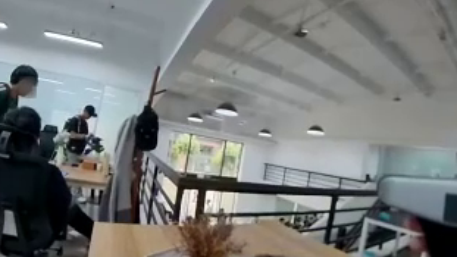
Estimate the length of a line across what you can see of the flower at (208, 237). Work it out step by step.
Actual size ≈ 16.4 cm
Edges: (184, 248), (233, 226)
Size in the image = sqrt((233 - 184)^2 + (248 - 226)^2) = 54 px
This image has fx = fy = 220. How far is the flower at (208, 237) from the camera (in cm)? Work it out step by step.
Distance from the camera = focal length * actual size / size in the image = 220 * 16.4 / 54 = 66.8 cm
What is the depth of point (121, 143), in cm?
128.5
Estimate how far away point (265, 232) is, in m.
1.328
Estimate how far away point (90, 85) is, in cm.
430.4
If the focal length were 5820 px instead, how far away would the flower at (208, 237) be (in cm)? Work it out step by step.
Distance from the camera = focal length * actual size / size in the image = 5820 * 16.4 / 54 = 1767.6 cm
